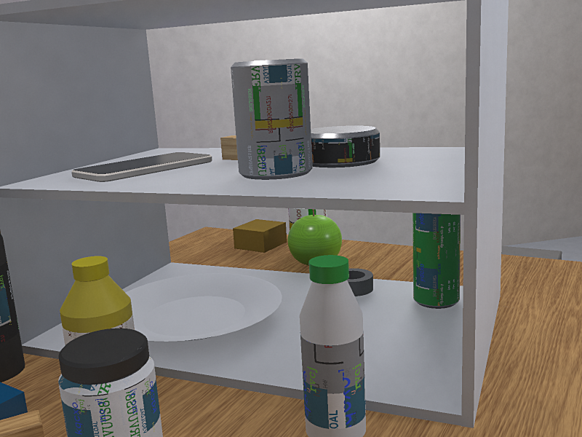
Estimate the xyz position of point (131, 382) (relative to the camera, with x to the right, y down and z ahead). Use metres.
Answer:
(-0.106, 0.109, 0.404)

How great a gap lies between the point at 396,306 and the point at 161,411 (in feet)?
0.994

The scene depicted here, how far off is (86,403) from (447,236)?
16.69 inches

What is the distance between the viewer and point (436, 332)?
0.636 metres

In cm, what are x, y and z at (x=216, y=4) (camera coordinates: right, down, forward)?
(-7.1, -20.5, 58.4)

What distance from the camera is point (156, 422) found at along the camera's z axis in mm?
428

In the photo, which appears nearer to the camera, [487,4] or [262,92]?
[487,4]

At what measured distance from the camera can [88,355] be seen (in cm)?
40.5

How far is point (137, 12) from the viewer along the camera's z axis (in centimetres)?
61.5

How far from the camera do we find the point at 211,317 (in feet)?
2.288

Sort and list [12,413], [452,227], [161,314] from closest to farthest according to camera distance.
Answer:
[12,413] < [452,227] < [161,314]

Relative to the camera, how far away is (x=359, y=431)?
47.6 cm

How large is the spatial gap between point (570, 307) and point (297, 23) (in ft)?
8.048

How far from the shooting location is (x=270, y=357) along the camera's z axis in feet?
1.977

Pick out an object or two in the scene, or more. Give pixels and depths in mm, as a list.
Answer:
- block (260, 235): 976 mm
- jar (109, 385): 398 mm

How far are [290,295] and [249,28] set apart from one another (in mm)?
2330

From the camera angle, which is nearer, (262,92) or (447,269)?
(262,92)

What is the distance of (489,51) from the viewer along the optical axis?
48.3 cm
